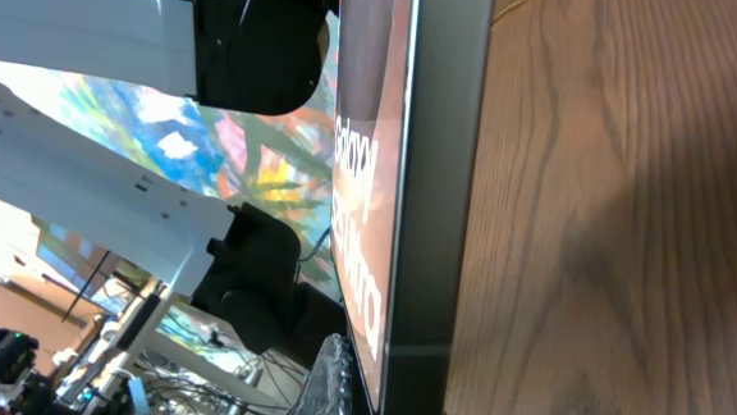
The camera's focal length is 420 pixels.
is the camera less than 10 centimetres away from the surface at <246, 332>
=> No.
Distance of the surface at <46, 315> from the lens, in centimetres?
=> 323.1 centimetres.
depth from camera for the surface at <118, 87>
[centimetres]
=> 111.8 centimetres.
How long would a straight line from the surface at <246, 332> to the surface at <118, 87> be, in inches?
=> 43.0 inches.
